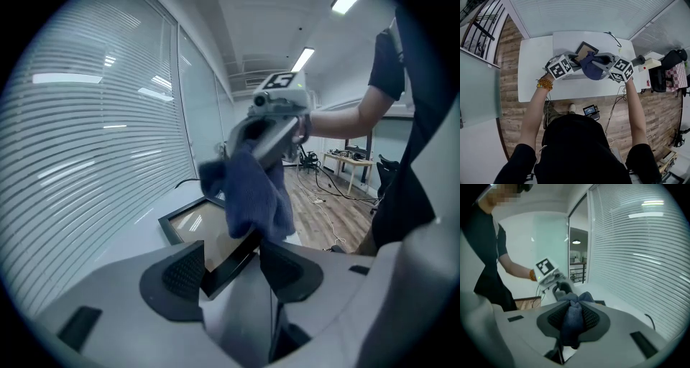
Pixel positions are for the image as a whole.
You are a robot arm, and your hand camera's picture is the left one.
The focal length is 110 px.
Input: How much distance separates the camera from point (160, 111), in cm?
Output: Approx. 46.0 cm.
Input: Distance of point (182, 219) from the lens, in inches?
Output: Approx. 6.5 in.
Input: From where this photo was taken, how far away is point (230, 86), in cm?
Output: Approx. 223.1 cm.
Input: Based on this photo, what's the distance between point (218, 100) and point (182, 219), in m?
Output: Approx. 1.807 m.
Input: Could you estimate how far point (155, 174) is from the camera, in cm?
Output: Approx. 46.1 cm.
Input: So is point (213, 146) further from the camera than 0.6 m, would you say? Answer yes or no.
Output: Yes.
